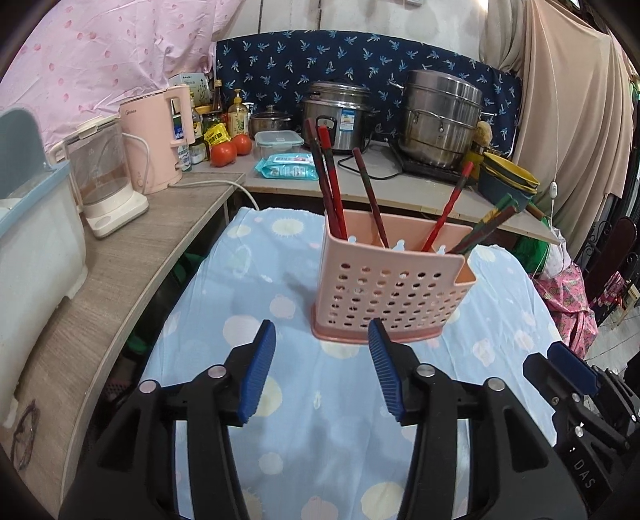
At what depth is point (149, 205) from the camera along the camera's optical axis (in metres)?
0.427

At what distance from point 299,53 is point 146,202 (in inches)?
34.88

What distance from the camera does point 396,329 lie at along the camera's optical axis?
27.9cm

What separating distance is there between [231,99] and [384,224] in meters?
0.955

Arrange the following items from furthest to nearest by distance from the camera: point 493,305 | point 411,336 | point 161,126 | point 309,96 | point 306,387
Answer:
point 309,96 → point 161,126 → point 493,305 → point 411,336 → point 306,387

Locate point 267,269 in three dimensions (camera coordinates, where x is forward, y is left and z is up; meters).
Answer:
(0.367, 0.082, -0.015)

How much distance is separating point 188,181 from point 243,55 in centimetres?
76.2

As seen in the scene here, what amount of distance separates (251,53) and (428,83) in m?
0.767

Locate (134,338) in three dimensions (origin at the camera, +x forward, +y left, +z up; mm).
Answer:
(414, 418, -177)

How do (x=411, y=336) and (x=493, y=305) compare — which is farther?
(x=493, y=305)

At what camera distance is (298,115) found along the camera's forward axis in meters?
0.963

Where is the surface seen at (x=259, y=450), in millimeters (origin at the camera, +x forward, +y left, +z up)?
(180, 60, -186)

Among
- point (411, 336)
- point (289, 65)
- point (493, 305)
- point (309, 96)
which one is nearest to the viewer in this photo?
point (411, 336)

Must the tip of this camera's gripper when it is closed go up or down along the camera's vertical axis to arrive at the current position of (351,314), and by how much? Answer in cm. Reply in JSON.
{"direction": "down", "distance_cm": 2.4}

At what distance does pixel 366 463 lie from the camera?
178 millimetres

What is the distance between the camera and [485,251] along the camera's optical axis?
0.482m

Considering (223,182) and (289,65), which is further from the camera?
(289,65)

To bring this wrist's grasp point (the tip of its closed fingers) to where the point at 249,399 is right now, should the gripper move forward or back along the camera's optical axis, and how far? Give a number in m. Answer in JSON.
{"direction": "back", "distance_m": 0.062}

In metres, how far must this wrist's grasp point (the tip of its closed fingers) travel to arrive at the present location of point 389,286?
0.120

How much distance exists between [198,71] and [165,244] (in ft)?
3.200

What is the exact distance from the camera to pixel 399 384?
7.0cm

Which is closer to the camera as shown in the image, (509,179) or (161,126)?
(161,126)

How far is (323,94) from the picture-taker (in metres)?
0.677

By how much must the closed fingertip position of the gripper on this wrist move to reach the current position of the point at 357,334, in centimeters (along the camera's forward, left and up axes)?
(15.3, -4.3, -5.5)

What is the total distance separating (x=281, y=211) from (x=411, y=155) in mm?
508

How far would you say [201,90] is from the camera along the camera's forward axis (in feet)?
2.607

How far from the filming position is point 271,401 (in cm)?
22.3
